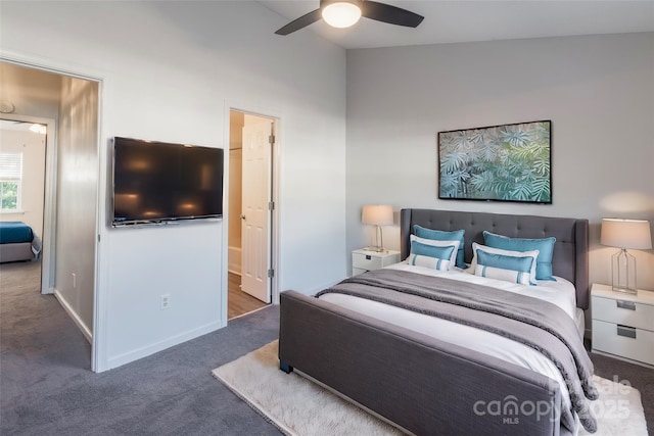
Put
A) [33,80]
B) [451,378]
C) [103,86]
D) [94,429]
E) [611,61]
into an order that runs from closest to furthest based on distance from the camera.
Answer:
[451,378], [94,429], [103,86], [611,61], [33,80]

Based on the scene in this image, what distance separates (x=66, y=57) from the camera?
2.25m

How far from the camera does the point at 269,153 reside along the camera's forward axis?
386 centimetres

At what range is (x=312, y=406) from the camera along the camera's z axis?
2049mm

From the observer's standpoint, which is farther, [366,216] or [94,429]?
[366,216]

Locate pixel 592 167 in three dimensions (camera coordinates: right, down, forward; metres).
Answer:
(2.40, -0.45, 3.00)

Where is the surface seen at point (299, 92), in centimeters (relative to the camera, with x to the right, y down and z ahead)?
(-33, -151, 398)

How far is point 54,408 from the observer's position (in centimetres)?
204

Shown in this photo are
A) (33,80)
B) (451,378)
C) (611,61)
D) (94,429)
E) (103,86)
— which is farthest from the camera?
(33,80)

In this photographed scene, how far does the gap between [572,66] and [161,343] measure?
4.42 meters

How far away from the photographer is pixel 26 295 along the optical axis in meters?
4.20

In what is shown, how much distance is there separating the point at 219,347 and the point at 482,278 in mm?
2345

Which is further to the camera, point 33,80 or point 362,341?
point 33,80

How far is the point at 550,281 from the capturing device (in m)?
2.86

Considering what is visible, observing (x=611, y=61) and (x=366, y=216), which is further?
(x=366, y=216)

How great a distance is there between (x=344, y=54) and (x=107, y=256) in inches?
152

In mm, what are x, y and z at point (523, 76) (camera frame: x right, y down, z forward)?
(1963, -1417, 3301)

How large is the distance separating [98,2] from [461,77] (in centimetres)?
340

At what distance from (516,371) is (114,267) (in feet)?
8.80

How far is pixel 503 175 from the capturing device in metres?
3.44

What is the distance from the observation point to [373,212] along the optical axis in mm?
4102

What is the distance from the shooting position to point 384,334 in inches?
71.8

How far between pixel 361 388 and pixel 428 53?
3.68 metres
